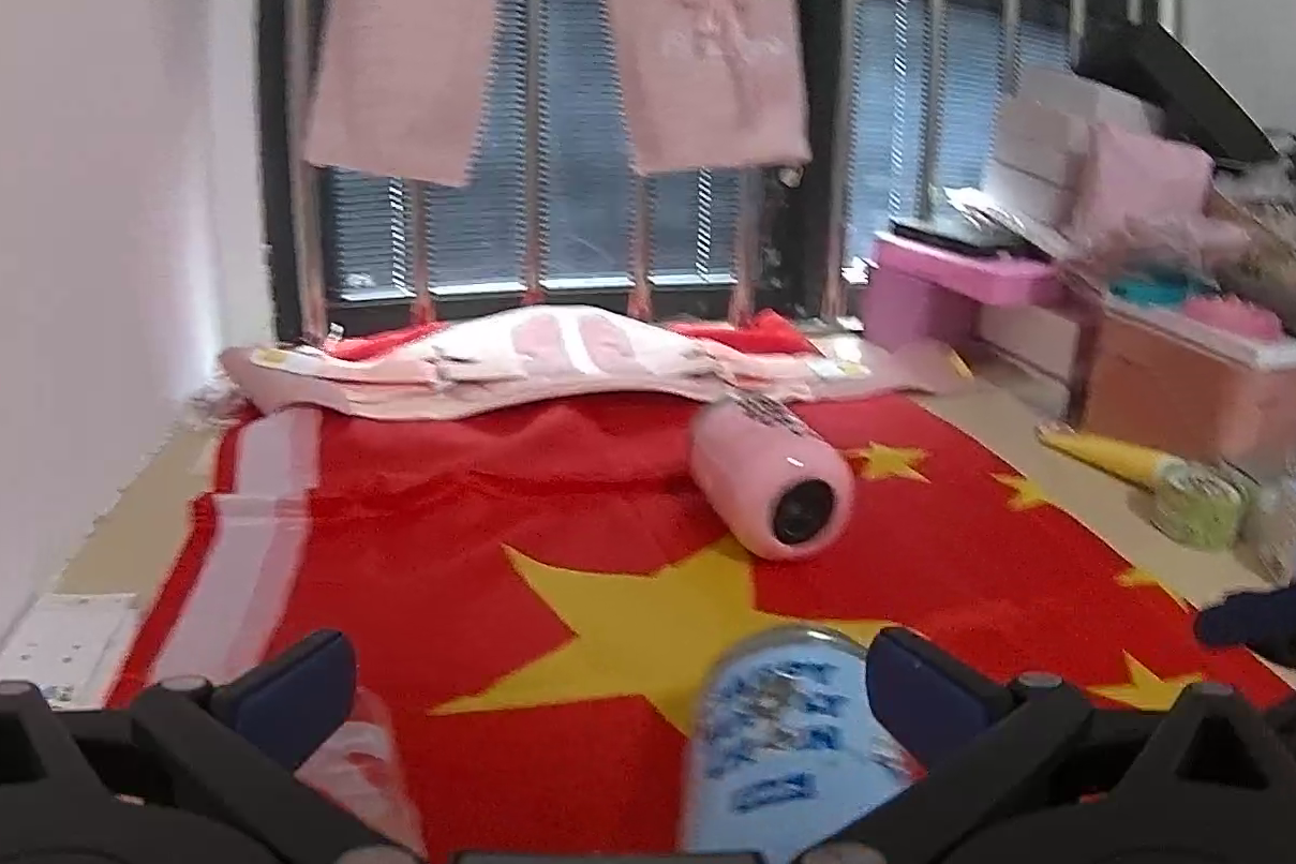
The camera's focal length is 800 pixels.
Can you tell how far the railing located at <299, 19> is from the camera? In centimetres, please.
75.9 cm
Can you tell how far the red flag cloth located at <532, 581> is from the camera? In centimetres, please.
47.7 cm
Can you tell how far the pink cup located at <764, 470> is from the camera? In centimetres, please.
47.4 cm
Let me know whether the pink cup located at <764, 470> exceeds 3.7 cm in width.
yes
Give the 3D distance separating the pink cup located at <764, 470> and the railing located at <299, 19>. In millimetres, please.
719 mm
